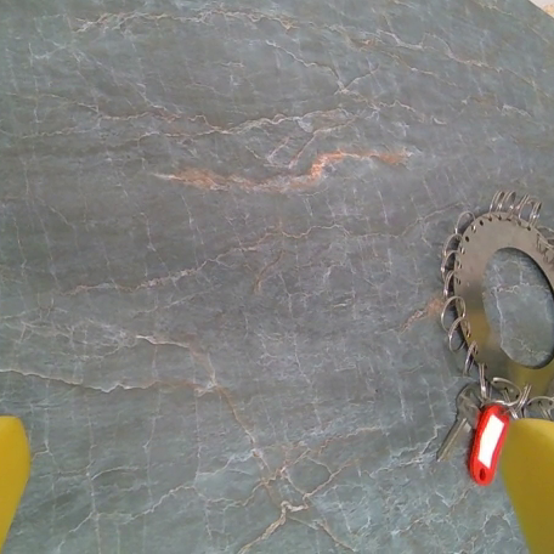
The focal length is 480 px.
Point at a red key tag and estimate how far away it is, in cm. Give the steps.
Pixel: (495, 420)
Endpoints: (478, 482), (497, 404)
Span in the image = sqrt((497 - 478)^2 + (482 - 404)^2) = 80 px
Real span: about 4.9 cm
Distance from the camera = focal length * real span / span in the image = 480 * 4.9 / 80 = 29.4 cm
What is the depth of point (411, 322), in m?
0.285
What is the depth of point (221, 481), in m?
0.208
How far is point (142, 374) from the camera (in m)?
0.205
